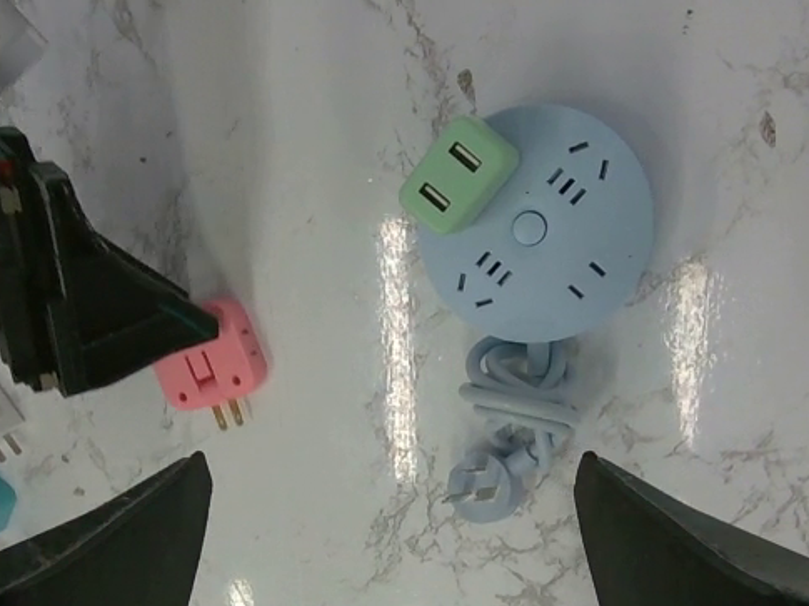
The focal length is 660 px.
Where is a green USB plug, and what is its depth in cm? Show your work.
Pixel: (471, 162)
Endpoints: (422, 222), (495, 130)
Apparent size = √((495 - 422)² + (222 - 130)²) = 117 px
True size ≈ 4.1 cm
Depth = focal length × true size / apparent size = 660 × 4.1 / 117 = 23.1 cm
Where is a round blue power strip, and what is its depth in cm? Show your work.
Pixel: (559, 247)
Endpoints: (483, 332), (606, 128)
Apparent size = √((606 - 483)² + (332 - 128)²) = 238 px
True size ≈ 9.8 cm
Depth = focal length × true size / apparent size = 660 × 9.8 / 238 = 27.2 cm
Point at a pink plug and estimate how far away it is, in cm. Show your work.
Pixel: (214, 373)
Endpoints: (191, 410), (241, 306)
Apparent size = √((241 - 191)² + (410 - 306)²) = 115 px
True size ≈ 6.9 cm
Depth = focal length × true size / apparent size = 660 × 6.9 / 115 = 39.6 cm
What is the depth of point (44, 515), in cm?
47.6
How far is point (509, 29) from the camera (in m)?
0.28
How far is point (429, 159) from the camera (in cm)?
23.9
